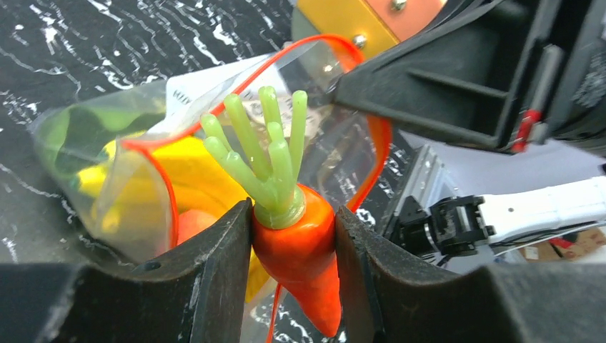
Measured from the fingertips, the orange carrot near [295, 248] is 2.4 cm away.
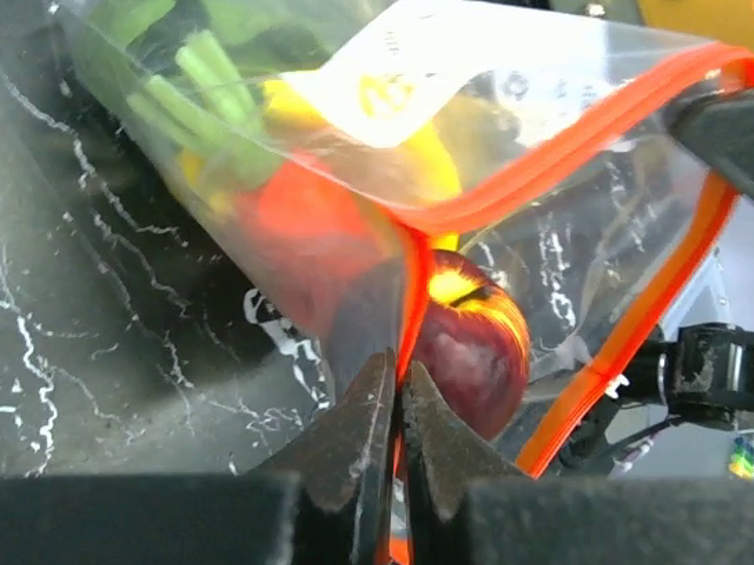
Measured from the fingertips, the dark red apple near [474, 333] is 5.1 cm away.
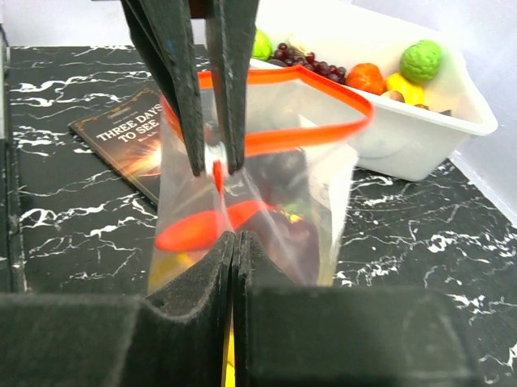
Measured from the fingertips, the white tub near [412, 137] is 44.2 cm away.
